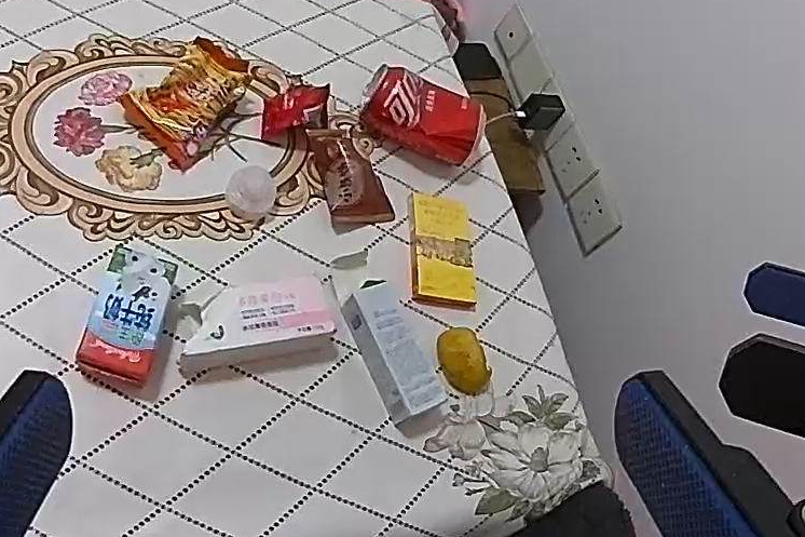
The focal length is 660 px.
A vertical line starts at the photo's centre and slides sideways. To cross the pink-white box @ column 265, row 325 before reaching a side edge, which way should it slide, right or left?
left
If the gripper is at the image centre, which way, right or left, must it move in the image to reach the orange snack bag @ column 190, row 101?
left
